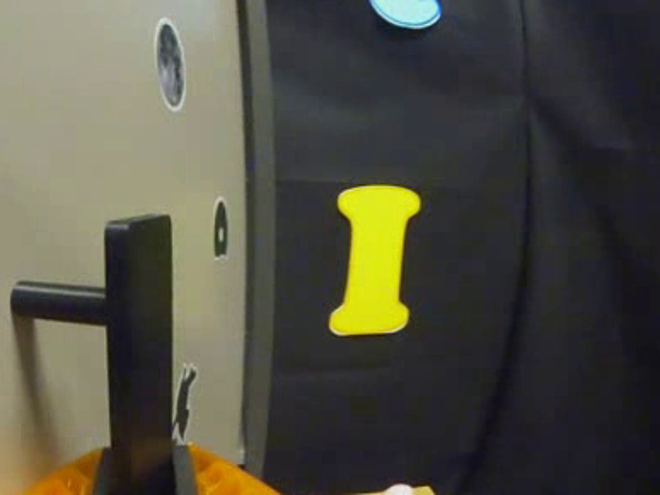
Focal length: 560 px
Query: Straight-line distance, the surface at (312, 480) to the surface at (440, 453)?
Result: 28.7 centimetres
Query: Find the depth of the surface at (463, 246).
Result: 109.8 centimetres
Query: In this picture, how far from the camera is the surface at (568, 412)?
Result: 106.5 centimetres
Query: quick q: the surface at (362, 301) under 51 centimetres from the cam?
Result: no
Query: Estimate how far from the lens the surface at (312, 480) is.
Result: 107.2 centimetres
